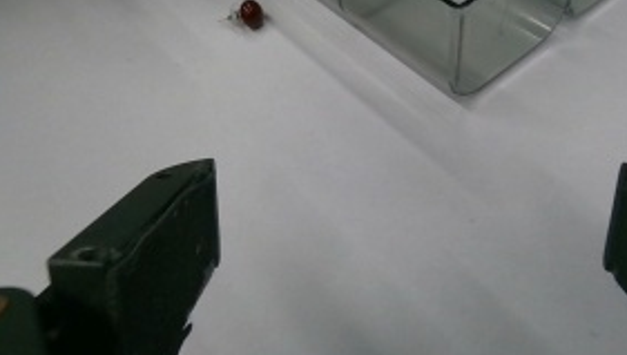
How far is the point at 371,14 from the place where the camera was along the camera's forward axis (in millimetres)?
173

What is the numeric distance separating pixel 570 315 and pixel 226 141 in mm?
120

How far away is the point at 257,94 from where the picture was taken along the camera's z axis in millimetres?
184

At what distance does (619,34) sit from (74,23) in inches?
9.24

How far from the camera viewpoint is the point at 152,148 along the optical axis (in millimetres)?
179

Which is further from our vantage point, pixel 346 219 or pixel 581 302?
pixel 346 219

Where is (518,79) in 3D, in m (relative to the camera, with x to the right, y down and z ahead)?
(0.074, -0.035, 0.166)

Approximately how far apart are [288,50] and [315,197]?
72 mm

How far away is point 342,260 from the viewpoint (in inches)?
5.54

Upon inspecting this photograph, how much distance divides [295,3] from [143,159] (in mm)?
94

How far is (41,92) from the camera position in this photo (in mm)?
207

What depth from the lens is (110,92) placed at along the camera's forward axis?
7.86 inches

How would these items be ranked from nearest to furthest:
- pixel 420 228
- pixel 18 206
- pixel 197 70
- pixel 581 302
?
pixel 581 302
pixel 420 228
pixel 18 206
pixel 197 70

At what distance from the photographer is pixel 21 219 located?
17.1cm

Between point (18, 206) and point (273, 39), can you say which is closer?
point (18, 206)

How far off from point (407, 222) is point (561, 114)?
0.216ft

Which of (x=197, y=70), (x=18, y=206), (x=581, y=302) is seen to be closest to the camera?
(x=581, y=302)

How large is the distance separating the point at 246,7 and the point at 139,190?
0.145 meters

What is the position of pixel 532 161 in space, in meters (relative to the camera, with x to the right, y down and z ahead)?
(0.069, -0.005, 0.146)

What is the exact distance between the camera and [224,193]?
162 millimetres

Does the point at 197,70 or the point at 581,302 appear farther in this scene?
the point at 197,70

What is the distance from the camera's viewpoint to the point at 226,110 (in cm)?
18.2

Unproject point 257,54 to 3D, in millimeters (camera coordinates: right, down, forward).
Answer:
(-22, -50, 197)
